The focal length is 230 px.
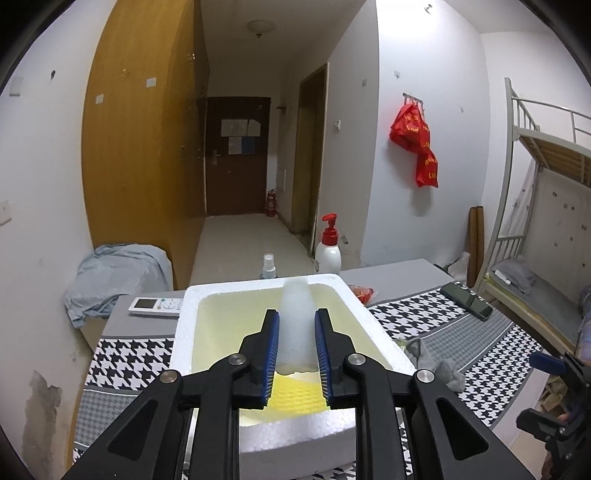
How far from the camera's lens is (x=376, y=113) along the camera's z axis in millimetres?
1182

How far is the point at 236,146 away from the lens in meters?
3.332

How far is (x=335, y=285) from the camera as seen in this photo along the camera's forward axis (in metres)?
0.248

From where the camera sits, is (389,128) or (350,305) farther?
(389,128)

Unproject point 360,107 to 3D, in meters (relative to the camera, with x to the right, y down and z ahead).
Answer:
(0.450, -1.064, 1.315)

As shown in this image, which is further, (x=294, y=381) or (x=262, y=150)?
(x=262, y=150)

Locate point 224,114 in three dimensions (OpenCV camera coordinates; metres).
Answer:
(-1.180, -2.307, 3.024)

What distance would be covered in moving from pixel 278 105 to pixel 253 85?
1.847 feet

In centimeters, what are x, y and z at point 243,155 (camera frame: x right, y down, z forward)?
(-89.4, -168.0, 342.9)

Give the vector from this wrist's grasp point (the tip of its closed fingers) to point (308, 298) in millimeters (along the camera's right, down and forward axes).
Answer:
(7, -9, 8)

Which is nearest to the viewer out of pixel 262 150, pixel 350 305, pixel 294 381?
pixel 350 305

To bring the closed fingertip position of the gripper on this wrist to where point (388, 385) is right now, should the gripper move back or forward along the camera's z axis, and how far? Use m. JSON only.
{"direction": "back", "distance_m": 0.068}

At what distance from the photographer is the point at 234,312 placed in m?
0.234

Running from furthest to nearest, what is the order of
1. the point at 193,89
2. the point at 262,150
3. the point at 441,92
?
the point at 262,150, the point at 193,89, the point at 441,92

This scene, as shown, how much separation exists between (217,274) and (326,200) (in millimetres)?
1212

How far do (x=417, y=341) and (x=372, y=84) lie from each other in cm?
155.7

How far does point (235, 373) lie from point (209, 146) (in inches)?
152.70

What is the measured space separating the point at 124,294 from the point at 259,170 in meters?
3.273

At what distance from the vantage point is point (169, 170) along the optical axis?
1.226 m

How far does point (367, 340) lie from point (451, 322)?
1.271ft

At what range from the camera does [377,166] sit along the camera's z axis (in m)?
1.322

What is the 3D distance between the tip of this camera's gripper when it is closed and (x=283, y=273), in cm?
200.0

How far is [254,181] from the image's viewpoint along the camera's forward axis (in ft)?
12.077

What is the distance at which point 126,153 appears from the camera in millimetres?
926

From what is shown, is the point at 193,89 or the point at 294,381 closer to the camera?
the point at 294,381

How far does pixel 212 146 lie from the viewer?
320.8cm

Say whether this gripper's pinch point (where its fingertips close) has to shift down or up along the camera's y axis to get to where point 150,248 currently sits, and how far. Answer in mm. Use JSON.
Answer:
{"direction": "up", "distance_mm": 85}
